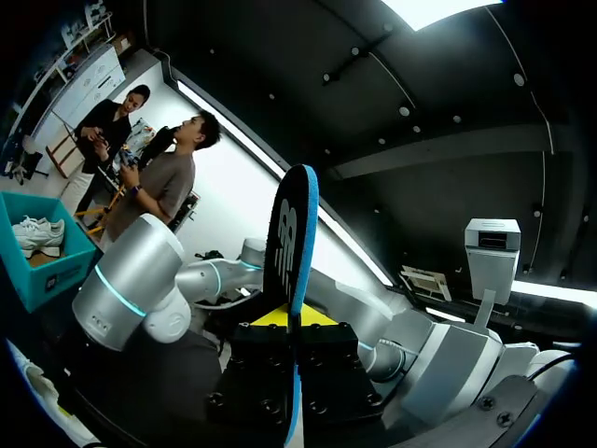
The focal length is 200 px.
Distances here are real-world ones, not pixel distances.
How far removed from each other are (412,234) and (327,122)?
2.50 metres

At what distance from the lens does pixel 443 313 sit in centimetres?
312.5

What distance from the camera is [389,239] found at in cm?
390.9

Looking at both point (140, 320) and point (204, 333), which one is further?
point (204, 333)

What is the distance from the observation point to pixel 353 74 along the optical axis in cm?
164.7

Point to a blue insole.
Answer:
(291, 234)

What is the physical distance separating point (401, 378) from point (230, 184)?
3120 mm

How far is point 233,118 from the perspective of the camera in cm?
251.6

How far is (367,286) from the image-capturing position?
432.6cm

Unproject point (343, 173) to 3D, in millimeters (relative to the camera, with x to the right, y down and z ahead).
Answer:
(719, -858, 2905)

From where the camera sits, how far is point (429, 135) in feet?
4.62

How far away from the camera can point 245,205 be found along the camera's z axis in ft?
10.09

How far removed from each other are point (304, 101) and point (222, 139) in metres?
1.45

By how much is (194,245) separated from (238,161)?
1494 mm

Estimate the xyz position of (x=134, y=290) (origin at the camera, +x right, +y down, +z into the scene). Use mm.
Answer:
(-193, 73, 166)

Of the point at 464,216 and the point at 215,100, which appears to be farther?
the point at 215,100

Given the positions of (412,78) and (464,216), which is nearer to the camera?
(412,78)

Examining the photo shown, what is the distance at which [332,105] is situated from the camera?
2.25 meters
